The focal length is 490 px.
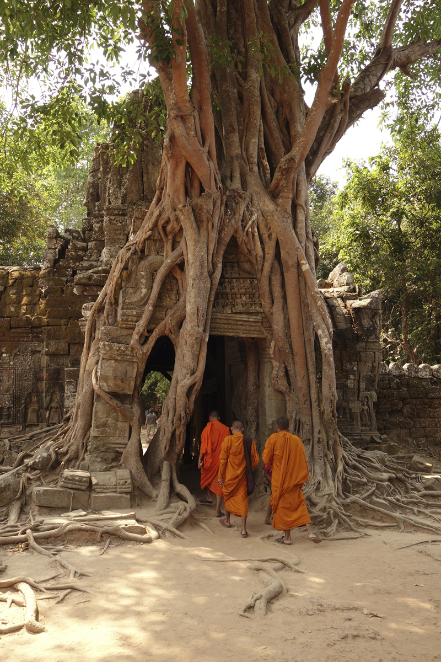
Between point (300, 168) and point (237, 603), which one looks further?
point (300, 168)

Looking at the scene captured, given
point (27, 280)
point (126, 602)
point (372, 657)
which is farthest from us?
point (27, 280)

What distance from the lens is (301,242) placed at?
5.95 meters

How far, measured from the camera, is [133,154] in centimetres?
702

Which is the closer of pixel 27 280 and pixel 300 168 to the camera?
pixel 300 168

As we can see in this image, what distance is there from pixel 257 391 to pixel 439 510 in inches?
95.0

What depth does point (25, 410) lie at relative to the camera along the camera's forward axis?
719cm

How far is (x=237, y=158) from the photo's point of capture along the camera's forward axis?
611 centimetres

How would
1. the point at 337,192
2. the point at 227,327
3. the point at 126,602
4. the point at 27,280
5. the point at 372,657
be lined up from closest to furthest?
1. the point at 372,657
2. the point at 126,602
3. the point at 227,327
4. the point at 27,280
5. the point at 337,192

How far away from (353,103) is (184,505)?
5825mm

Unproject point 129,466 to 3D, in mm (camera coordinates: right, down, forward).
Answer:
(-952, 1417, 5090)

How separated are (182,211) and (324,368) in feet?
7.86

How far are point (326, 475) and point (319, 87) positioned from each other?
4.59 metres

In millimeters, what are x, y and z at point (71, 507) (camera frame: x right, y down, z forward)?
(-1410, 1665, 4613)

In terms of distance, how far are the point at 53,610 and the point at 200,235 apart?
396cm

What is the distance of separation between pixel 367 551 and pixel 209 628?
1955mm

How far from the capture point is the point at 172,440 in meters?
5.32

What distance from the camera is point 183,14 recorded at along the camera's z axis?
446 centimetres

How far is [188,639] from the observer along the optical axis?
2570 millimetres

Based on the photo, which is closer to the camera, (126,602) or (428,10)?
(126,602)

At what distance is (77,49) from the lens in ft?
19.4

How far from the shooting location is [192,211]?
5574 mm

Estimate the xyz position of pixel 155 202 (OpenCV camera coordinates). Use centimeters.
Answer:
(-79, -157, 595)
